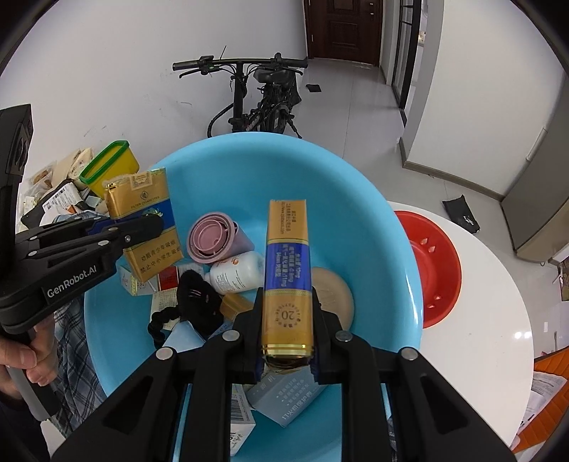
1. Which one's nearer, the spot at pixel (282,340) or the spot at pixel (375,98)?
The spot at pixel (282,340), it seems.
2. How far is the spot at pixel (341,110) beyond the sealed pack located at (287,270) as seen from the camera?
It's 66.5 inches farther away.
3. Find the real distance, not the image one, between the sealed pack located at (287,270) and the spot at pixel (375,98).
About 102.9 inches.
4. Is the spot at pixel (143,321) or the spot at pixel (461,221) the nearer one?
the spot at pixel (143,321)
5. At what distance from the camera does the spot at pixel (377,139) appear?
Depth: 60.3 inches.
